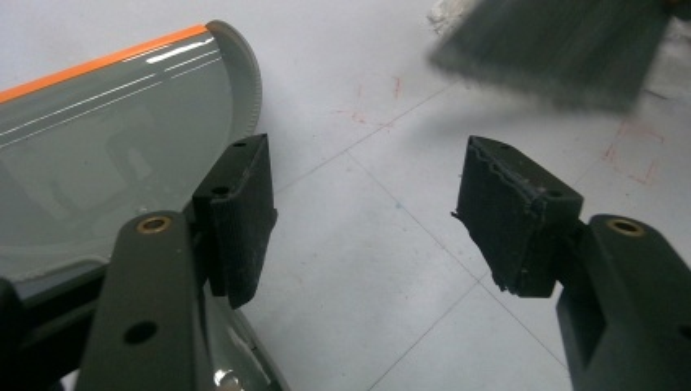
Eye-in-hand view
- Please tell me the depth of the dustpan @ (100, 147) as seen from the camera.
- 18.4 cm.
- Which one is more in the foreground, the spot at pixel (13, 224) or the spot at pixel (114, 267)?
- It looks like the spot at pixel (114, 267) is nearer.
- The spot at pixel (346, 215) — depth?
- Maybe 17.3 cm.
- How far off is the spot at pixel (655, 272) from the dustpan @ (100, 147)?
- About 22.4 cm apart.
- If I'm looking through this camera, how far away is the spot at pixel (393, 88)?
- About 22.1 cm from the camera.
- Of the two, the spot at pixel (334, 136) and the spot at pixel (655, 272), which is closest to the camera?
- The spot at pixel (655, 272) is closest.
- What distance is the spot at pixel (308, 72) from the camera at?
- 22.4 cm or so.
